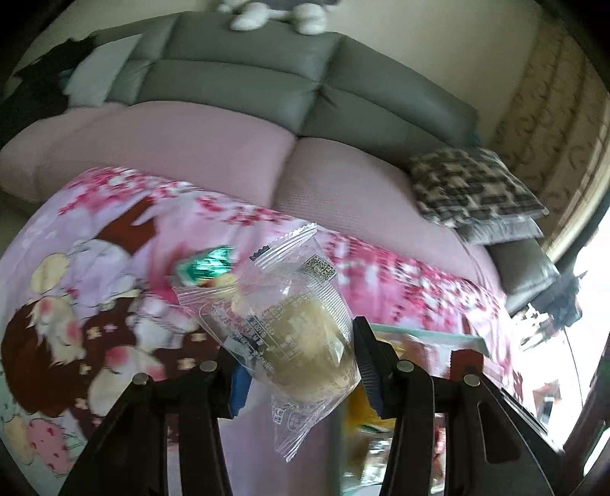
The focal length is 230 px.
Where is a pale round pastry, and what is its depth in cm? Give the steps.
Position in the image: (305, 335)
Opposite edges: (272, 367), (341, 331)
Size in the image = √((341 - 272)² + (367 - 331)²) = 78 px
True size ≈ 3.6 cm
Depth = focal length × true size / size in the image = 230 × 3.6 / 78 = 10.6 cm
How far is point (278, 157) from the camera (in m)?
0.607
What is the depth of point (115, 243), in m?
0.223
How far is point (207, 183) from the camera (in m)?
0.398
